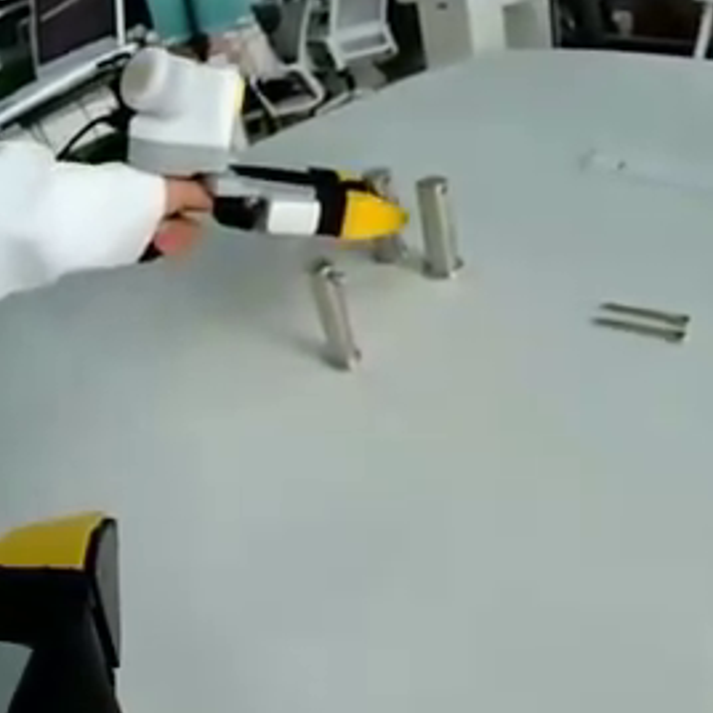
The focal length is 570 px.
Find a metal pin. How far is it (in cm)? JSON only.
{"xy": [434, 187], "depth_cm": 33.9}
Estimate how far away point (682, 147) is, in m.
0.51
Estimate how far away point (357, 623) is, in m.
0.17
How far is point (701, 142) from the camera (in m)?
0.52
